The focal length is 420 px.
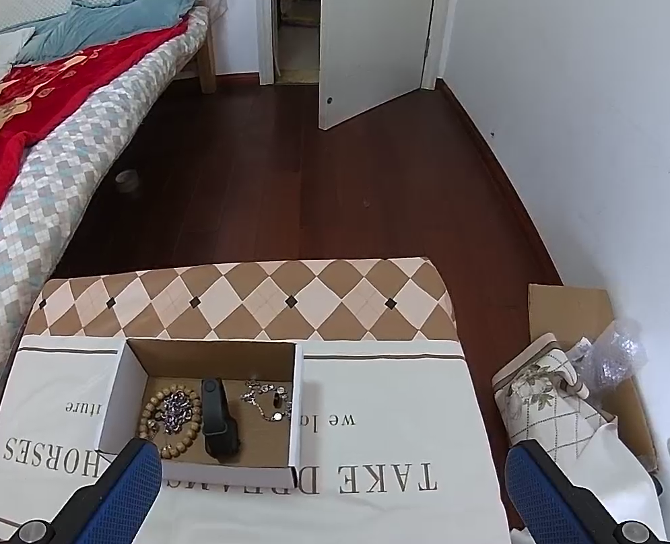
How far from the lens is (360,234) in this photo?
49.79 inches

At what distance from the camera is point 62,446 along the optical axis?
35.4 cm

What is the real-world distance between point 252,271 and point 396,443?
0.919 feet

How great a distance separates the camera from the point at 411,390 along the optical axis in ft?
1.396

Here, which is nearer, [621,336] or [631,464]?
[631,464]

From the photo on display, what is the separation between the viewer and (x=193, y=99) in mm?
1964

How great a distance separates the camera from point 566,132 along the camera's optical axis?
3.290ft

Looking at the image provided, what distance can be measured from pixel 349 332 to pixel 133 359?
241mm

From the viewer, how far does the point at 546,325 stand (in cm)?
76.8

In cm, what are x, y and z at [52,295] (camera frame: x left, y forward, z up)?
(40.4, 49.5, -2.1)

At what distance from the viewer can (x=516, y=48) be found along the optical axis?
1.222m

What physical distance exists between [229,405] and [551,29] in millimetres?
1299

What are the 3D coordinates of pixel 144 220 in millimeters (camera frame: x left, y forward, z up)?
(637, 1291, 187)

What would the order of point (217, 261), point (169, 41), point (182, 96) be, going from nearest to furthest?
point (217, 261)
point (169, 41)
point (182, 96)

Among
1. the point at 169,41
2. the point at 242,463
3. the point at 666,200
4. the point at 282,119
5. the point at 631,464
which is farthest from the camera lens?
the point at 282,119

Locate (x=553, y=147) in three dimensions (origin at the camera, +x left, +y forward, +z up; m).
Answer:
(-0.644, 1.077, 0.389)

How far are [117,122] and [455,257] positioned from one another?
101.5cm

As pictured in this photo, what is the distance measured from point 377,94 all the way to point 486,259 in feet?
3.428

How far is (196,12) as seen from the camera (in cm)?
147.0

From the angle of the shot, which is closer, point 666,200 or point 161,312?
point 161,312

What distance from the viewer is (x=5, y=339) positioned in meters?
0.468

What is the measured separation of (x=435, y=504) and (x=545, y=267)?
1002mm
